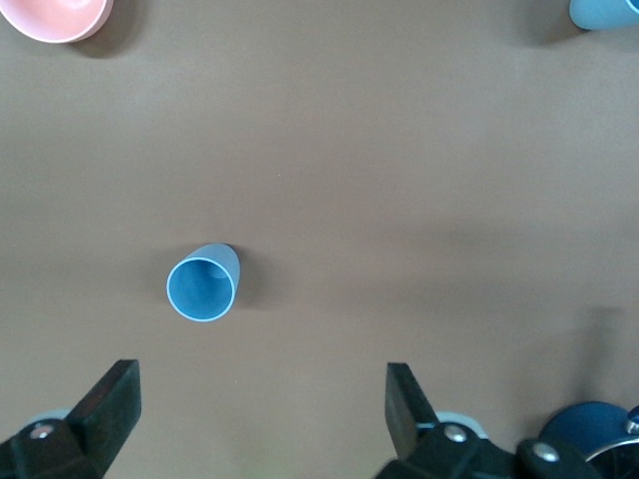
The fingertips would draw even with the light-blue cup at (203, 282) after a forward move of 387 mm.
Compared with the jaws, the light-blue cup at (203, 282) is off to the left.
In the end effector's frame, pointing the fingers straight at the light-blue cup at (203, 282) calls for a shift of 106 mm left and 68 mm down.
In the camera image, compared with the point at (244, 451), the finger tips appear higher.
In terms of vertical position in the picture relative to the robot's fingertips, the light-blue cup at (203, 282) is further up.
